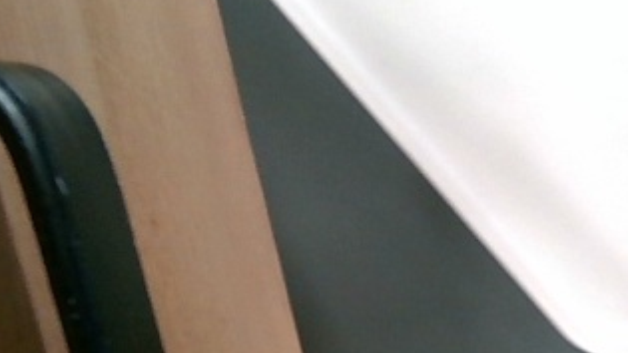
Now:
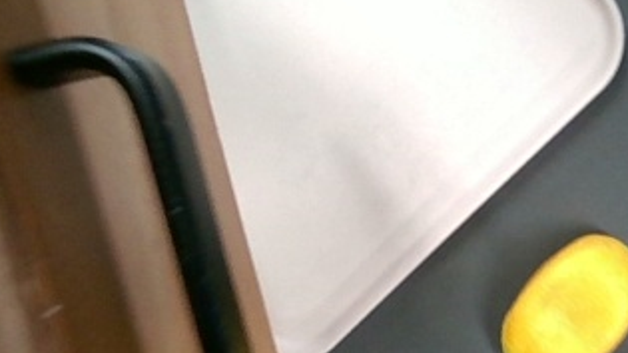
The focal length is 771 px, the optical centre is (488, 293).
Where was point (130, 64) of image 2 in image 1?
moved
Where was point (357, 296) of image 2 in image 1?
out of view
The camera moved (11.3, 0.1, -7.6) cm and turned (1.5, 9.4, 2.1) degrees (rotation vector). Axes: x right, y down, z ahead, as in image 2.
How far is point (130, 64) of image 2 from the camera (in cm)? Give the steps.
Match in image 1: it moved, so can't triangulate
Depth ≈ 16.1 cm
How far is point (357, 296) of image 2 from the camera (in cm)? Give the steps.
Match in image 1: out of view, so can't triangulate
Depth ≈ 43.4 cm
